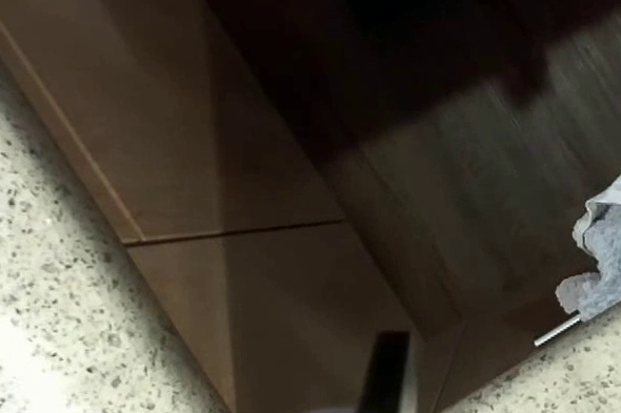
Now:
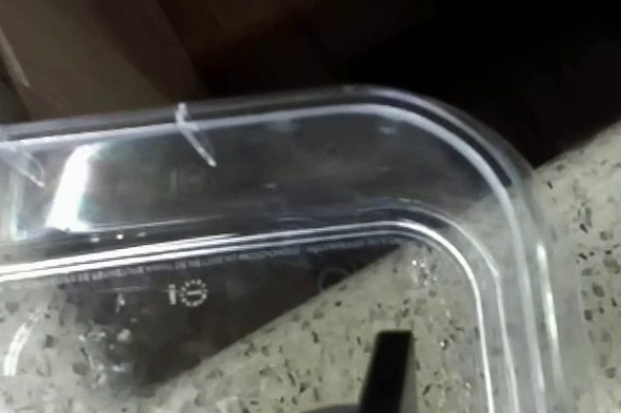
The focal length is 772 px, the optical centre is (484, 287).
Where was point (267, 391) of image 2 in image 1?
out of view
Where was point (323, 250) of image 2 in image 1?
out of view
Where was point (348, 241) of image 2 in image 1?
out of view
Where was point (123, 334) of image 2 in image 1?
out of view
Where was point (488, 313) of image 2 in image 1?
out of view
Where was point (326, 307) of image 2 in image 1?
out of view
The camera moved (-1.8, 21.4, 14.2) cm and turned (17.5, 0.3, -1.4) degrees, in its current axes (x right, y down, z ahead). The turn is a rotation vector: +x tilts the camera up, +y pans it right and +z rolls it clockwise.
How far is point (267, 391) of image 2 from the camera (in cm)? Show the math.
Match in image 1: out of view, so can't triangulate
Depth by eye ≈ 20.9 cm
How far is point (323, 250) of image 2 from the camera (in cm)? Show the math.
Match in image 1: out of view, so can't triangulate
Depth by eye ≈ 22.1 cm
